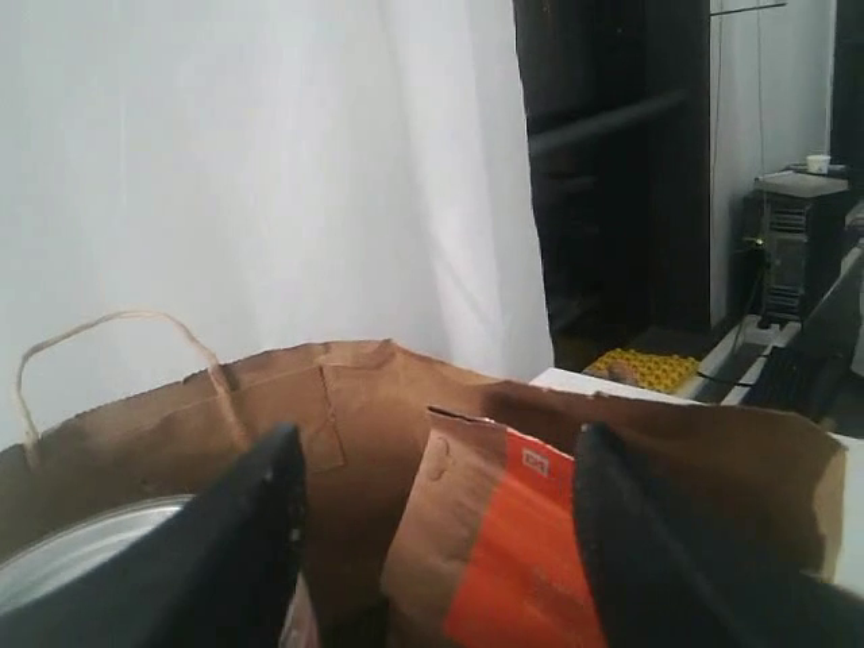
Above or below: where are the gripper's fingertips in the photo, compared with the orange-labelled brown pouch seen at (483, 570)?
above
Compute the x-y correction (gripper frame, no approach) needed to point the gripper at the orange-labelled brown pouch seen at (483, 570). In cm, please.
2 right / 9 down
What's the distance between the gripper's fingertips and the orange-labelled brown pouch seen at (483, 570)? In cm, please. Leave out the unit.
12
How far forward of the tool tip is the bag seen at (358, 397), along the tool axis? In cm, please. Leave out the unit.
14
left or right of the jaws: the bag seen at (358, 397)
left
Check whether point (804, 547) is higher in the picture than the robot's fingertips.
no
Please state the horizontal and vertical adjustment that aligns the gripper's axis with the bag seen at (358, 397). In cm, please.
3 left / 6 down
